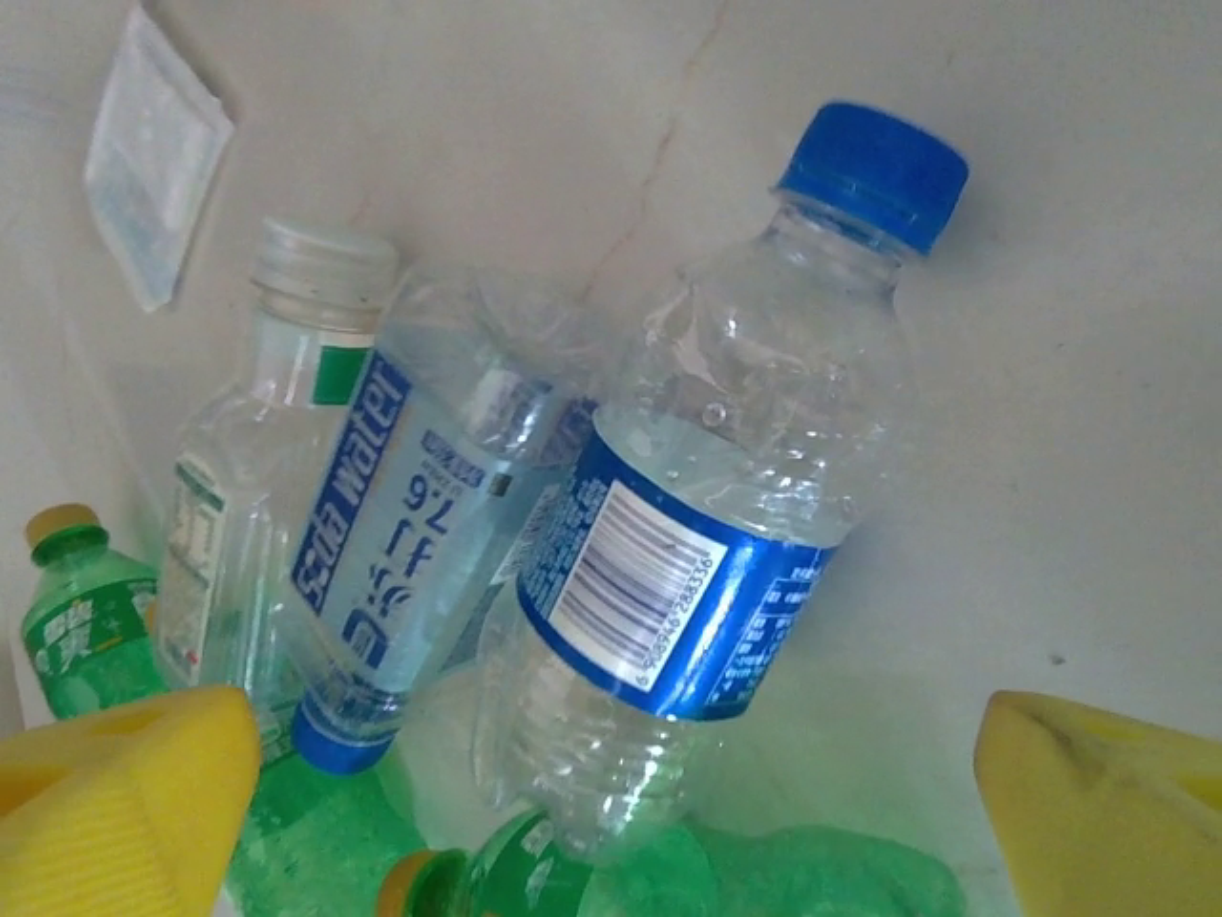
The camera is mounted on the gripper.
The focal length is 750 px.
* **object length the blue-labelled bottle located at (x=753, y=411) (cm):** 14
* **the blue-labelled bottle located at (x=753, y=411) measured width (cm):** 5
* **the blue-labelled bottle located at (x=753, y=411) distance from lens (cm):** 13
